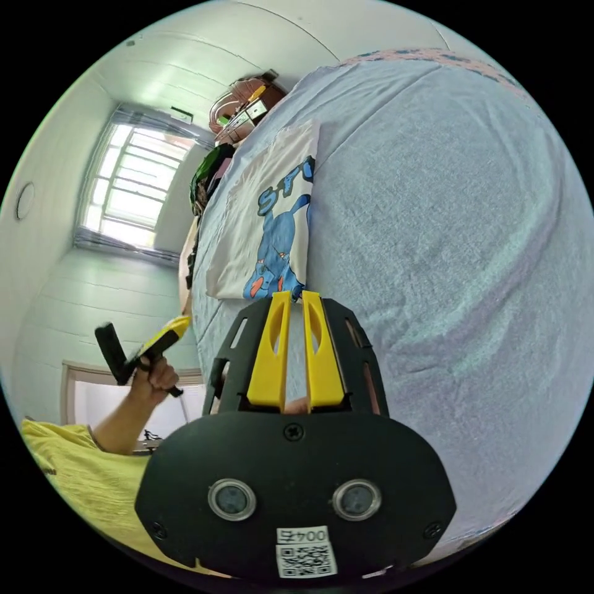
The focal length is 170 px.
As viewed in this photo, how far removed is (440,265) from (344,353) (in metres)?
0.12

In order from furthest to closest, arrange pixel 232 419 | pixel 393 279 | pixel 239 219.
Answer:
pixel 239 219
pixel 393 279
pixel 232 419

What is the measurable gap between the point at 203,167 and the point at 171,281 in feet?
8.44

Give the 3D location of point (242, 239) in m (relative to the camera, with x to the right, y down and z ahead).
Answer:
(-0.117, -0.129, 0.338)

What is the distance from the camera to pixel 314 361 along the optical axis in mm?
73

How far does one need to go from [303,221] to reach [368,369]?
0.671 feet

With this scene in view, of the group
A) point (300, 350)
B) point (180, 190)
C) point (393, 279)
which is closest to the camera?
point (393, 279)

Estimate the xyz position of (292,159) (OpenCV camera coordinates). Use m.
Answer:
(-0.011, -0.276, 0.269)

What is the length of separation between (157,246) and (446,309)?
4.22m

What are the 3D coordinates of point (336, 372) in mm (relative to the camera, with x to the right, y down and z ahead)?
(16, 30, 68)

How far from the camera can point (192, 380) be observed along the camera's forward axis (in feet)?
7.14

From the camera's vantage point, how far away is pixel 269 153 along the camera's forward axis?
33.4 centimetres

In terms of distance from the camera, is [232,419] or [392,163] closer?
[232,419]

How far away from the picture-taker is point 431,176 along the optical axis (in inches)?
4.63

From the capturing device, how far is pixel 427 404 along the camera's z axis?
107mm

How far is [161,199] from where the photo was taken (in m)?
2.34

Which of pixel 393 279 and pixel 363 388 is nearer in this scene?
pixel 363 388

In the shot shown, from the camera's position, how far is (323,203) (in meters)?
0.21

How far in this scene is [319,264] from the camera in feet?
0.69

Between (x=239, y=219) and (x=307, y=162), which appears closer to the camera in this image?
(x=307, y=162)

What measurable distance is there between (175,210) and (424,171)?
385.3cm

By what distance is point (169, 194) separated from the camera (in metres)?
2.31

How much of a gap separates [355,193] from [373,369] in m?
0.20
